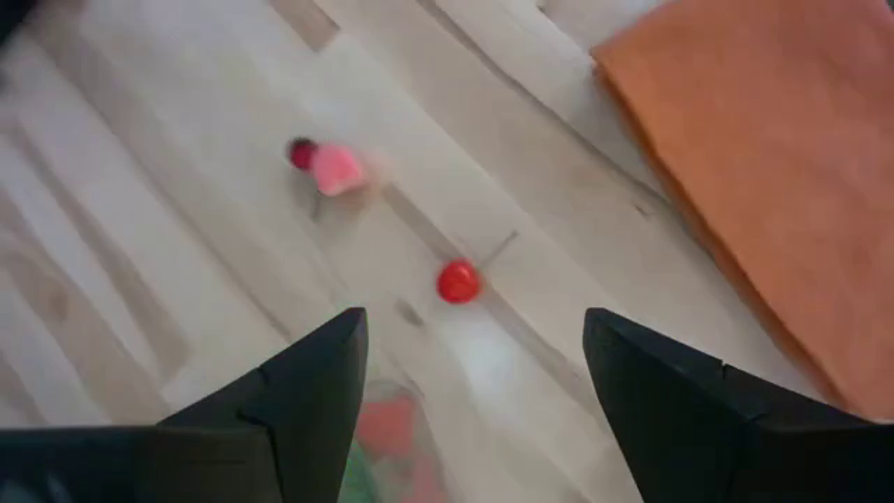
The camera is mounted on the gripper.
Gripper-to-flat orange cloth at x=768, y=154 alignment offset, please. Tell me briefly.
Correction is 15.1 cm to the right and 2.2 cm up.
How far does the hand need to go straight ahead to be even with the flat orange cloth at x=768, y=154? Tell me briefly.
13.4 cm forward.
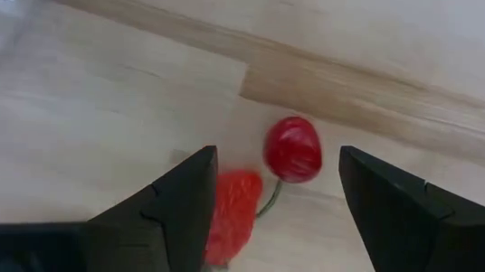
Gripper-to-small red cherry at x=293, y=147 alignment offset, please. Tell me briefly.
Correction is 0.2 cm to the right and 0.5 cm up.
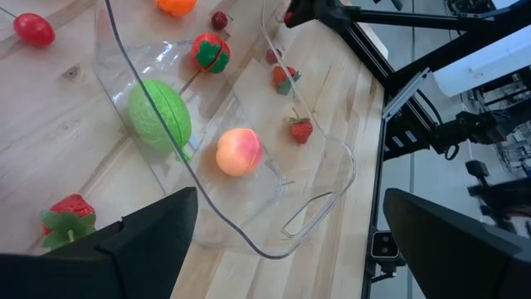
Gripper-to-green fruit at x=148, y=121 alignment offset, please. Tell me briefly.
Correction is 11.5 cm to the left and 0.1 cm up.
